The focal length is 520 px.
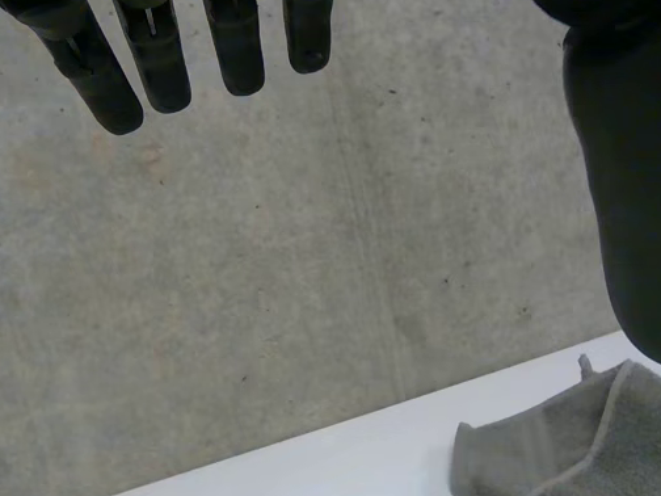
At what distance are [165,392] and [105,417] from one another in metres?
0.08

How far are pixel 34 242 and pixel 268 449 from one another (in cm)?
39.6

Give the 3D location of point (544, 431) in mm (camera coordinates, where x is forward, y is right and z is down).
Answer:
(527, 221, 189)

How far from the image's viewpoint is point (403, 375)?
731mm

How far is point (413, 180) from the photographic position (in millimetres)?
711

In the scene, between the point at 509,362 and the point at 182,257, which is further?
the point at 509,362

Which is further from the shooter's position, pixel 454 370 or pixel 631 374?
pixel 454 370

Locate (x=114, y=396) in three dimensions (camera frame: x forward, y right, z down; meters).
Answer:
(0.645, -0.275, 0.190)

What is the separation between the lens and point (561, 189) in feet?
2.50

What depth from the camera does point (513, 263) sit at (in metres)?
0.76

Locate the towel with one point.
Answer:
[585,465]

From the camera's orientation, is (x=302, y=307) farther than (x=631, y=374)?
Yes

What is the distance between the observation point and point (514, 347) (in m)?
0.77

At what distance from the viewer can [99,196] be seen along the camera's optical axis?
62.0 cm

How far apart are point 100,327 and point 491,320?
53.6 centimetres

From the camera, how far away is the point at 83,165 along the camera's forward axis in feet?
2.01

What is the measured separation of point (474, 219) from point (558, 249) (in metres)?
0.15

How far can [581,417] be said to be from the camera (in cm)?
51.5
